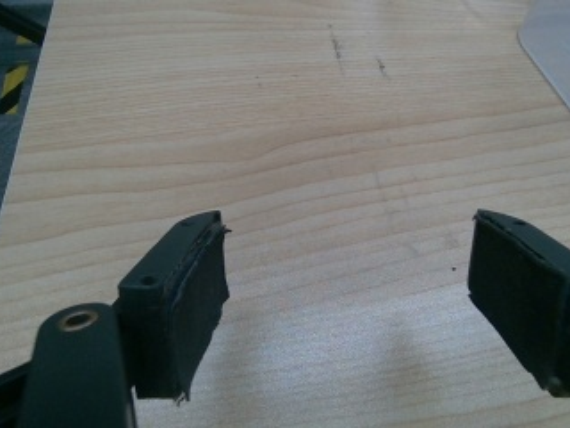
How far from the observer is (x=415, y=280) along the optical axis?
0.14m

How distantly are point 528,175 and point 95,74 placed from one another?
0.672 ft

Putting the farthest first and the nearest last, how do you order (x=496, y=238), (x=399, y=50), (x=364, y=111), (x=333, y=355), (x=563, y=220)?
(x=399, y=50)
(x=364, y=111)
(x=563, y=220)
(x=333, y=355)
(x=496, y=238)

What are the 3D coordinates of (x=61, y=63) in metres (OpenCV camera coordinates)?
(-0.109, -0.074, 0.195)

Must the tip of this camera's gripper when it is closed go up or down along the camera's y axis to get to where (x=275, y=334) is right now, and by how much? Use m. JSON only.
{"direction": "down", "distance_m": 0.032}

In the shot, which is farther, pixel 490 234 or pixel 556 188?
pixel 556 188

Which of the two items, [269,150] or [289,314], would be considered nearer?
[289,314]

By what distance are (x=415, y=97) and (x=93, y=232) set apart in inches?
6.02

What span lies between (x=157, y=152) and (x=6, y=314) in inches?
3.08

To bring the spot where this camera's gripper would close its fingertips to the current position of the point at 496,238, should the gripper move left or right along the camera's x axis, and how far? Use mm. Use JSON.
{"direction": "right", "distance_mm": 31}

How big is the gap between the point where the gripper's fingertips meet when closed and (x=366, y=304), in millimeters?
32

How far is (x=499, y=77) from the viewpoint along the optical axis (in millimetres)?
191

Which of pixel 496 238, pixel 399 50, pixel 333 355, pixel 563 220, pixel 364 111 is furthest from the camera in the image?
pixel 399 50

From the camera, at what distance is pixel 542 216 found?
0.484ft

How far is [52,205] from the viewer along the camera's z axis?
15.3 centimetres

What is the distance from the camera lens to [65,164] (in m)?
0.16

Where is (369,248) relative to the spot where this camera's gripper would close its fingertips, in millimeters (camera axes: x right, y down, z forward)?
(15, 5, 29)

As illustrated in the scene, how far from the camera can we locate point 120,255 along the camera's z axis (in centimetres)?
14.2

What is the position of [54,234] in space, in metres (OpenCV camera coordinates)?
(-0.084, 0.008, 0.147)

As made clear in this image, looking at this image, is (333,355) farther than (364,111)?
No

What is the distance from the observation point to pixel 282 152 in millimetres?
166

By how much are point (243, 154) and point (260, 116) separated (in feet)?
0.07

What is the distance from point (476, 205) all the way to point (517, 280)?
8.2 cm

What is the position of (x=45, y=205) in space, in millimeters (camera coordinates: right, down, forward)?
(-91, -3, 153)

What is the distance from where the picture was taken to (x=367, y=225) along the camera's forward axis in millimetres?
147

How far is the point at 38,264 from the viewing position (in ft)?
0.46

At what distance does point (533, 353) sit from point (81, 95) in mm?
199
